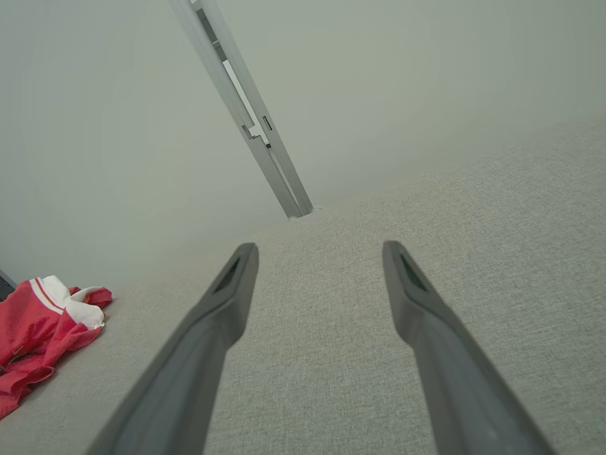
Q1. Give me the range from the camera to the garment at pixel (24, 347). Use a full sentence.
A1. The distance from the camera to the garment at pixel (24, 347) is 43.6 centimetres.

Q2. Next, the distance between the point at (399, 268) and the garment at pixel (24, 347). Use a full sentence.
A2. Measured point to point, the point at (399, 268) and the garment at pixel (24, 347) are 56.9 centimetres apart.

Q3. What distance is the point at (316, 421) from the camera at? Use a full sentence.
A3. Relative to the camera, the point at (316, 421) sits at a depth of 21.4 centimetres.

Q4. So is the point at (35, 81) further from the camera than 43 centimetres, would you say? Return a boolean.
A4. true

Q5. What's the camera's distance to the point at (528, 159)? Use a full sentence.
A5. From the lens, the point at (528, 159) is about 36.8 centimetres away.

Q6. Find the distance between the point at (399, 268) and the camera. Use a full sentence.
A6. The point at (399, 268) sits 9.3 centimetres from the camera.

